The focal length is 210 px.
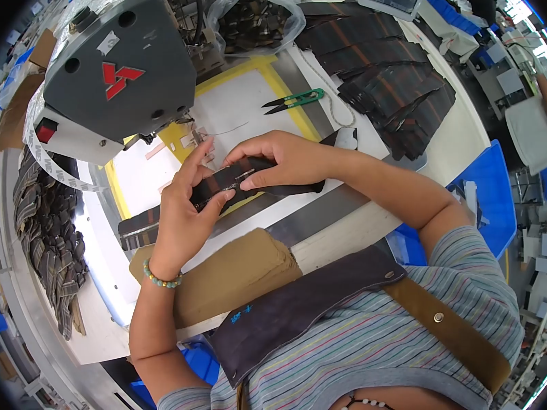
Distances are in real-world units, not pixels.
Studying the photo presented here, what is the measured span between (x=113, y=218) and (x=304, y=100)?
0.39 m

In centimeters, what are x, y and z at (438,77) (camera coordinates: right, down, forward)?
(38.7, -31.1, 31.3)

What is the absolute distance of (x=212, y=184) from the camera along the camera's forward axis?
25.2 centimetres

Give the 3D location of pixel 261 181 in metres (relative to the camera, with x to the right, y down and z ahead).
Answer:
(-0.014, -0.028, 0.249)

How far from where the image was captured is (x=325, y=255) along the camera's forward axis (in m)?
0.32

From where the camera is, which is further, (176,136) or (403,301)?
(176,136)

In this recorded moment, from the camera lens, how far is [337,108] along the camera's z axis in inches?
12.53

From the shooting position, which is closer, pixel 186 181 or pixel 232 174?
pixel 186 181

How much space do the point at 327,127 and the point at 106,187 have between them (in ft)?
1.34

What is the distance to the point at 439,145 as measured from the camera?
0.33m

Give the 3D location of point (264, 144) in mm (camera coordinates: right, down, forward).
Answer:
(-11, -72, 242)

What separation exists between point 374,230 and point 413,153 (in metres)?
0.16

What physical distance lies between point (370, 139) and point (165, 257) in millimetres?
351

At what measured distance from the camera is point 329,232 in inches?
12.83

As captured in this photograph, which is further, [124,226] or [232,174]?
[124,226]

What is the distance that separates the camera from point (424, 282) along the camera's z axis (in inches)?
7.18

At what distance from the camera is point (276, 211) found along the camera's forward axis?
31.3 centimetres

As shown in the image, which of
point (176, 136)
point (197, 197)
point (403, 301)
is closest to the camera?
point (403, 301)

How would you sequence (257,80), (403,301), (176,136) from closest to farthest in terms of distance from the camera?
(403,301) → (176,136) → (257,80)

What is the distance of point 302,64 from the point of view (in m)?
0.32

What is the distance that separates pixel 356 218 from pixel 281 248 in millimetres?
134

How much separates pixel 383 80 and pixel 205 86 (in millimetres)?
308

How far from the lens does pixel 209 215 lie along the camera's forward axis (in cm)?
23.8
